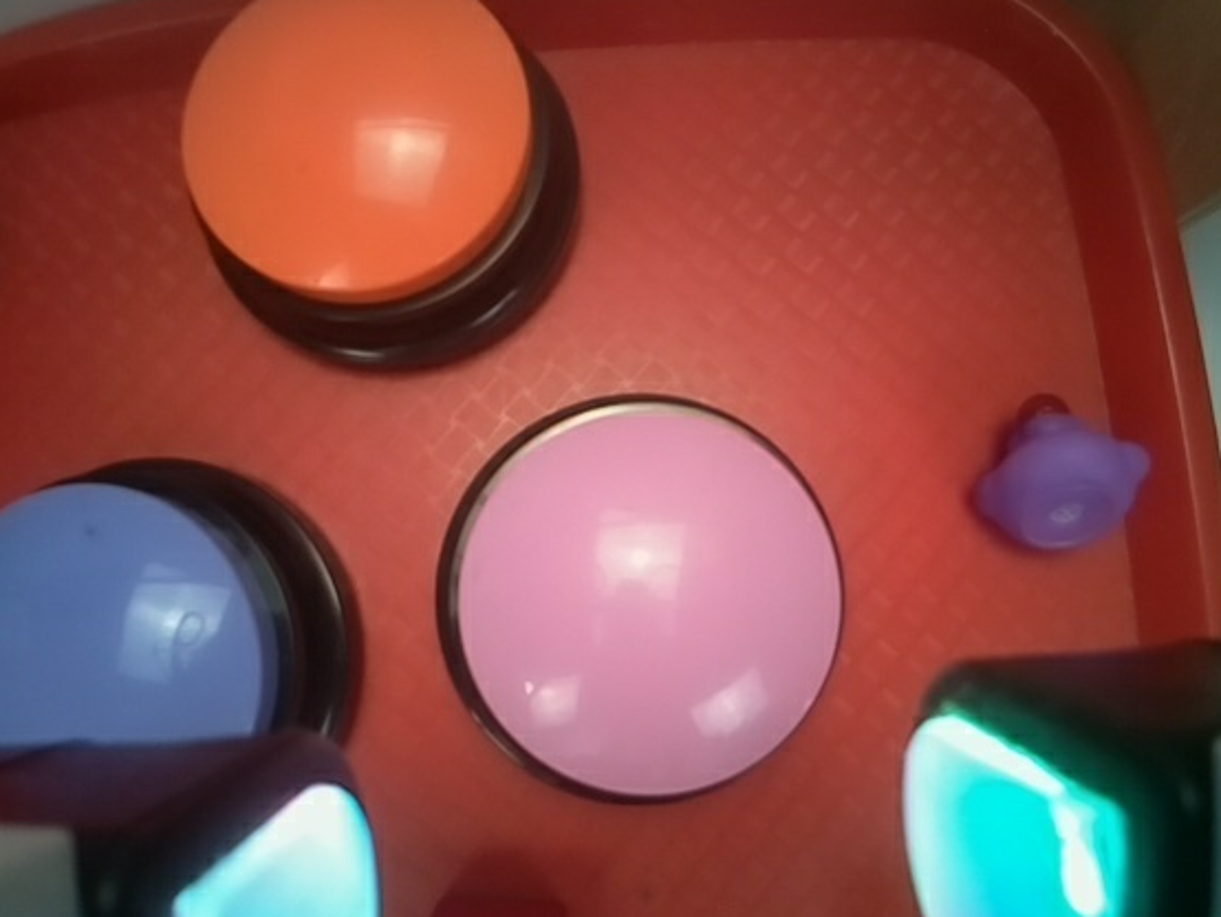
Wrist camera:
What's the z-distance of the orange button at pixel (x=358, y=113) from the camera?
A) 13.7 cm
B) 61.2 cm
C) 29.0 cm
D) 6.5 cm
A)
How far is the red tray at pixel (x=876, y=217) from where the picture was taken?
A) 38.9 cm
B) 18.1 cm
B)
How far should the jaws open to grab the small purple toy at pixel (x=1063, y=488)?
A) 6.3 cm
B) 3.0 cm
B)
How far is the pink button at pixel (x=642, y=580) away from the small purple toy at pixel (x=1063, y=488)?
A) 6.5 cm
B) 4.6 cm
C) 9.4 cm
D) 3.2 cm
C)
